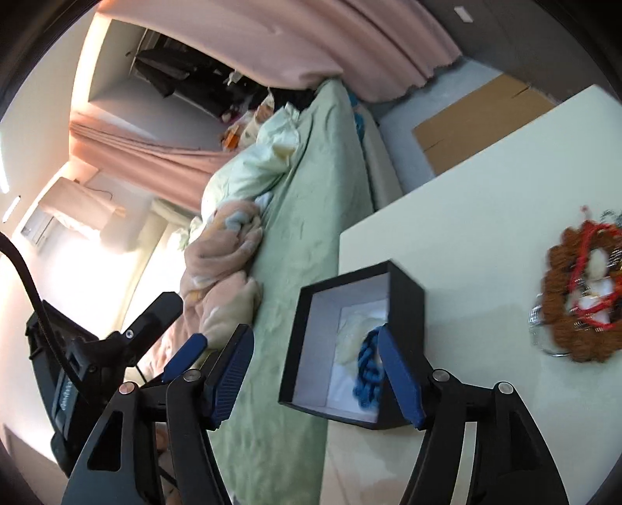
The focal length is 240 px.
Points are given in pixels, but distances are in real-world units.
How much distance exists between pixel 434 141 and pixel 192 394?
115.8cm

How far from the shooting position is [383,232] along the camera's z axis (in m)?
0.261

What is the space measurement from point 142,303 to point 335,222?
2.029 metres

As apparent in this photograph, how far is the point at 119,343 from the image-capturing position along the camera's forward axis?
0.087 m

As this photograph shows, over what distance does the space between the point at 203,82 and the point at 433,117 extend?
1830mm

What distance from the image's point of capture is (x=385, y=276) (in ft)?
0.585

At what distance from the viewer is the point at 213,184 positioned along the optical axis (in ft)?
5.002

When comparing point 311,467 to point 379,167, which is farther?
point 379,167

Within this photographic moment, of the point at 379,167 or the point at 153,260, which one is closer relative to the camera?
the point at 379,167

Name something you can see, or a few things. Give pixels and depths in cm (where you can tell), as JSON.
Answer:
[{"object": "bracelet", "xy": [367, 369]}, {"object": "box", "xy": [408, 311], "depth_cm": 15.7}, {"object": "silver chain", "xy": [539, 319]}]

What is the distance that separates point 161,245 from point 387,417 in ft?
7.745

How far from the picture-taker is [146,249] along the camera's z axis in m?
1.851

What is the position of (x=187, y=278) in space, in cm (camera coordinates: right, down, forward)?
(-32.6, 3.0, 55.7)

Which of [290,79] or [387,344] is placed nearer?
[387,344]

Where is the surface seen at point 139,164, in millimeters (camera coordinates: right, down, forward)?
(-1572, -925, 1583)

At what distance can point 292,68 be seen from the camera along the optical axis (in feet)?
3.165

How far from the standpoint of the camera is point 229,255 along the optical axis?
497 millimetres

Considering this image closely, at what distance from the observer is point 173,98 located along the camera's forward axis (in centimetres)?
170.5
